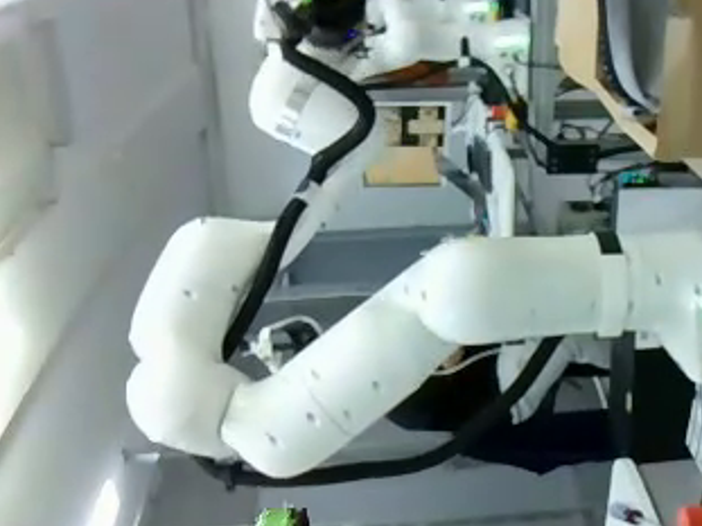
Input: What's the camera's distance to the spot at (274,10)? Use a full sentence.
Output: The camera sees the spot at (274,10) at a depth of 0.91 meters.
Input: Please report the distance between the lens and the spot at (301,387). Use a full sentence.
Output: The spot at (301,387) sits 0.86 meters from the camera.
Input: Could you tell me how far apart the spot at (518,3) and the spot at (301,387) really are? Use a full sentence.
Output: The actual distance between the spot at (518,3) and the spot at (301,387) is close to 2.05 meters.
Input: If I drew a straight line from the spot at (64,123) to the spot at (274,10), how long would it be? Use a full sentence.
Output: The distance separating the spot at (64,123) and the spot at (274,10) is roughly 2.64 meters.
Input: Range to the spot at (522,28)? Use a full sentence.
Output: The spot at (522,28) sits 2.35 meters from the camera.
